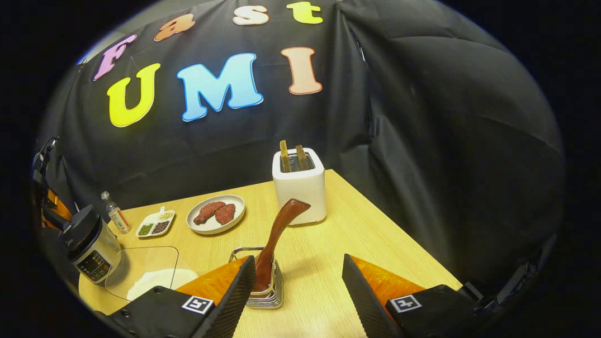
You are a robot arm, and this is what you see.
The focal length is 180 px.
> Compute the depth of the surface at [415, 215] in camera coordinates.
0.650 m
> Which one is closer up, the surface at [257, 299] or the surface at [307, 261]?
the surface at [257, 299]
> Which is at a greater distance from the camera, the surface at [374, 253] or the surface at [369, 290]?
the surface at [374, 253]
